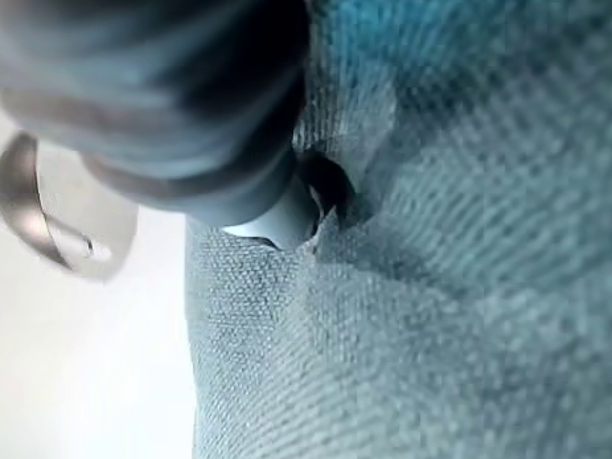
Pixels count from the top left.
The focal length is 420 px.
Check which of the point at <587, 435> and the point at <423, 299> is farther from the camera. the point at <423, 299>
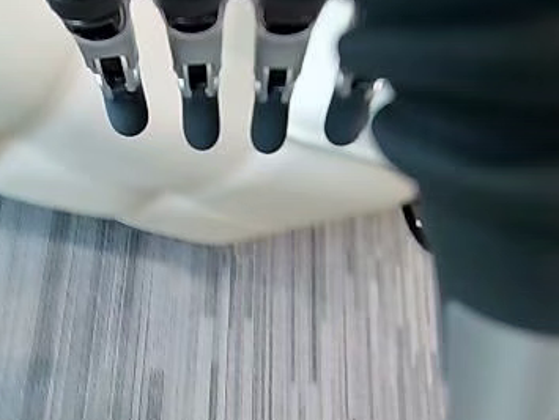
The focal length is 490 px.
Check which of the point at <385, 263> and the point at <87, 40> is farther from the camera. the point at <385, 263>
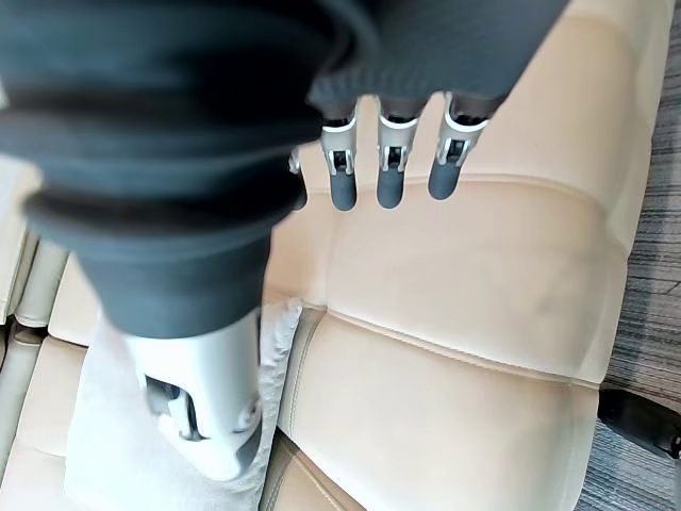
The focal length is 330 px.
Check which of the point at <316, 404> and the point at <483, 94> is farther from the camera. the point at <316, 404>
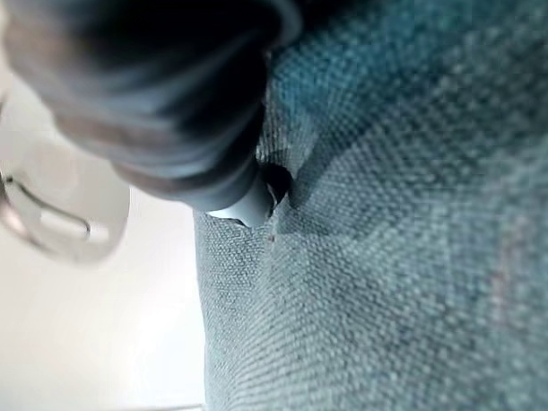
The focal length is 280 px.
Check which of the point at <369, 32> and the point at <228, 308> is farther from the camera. the point at <228, 308>
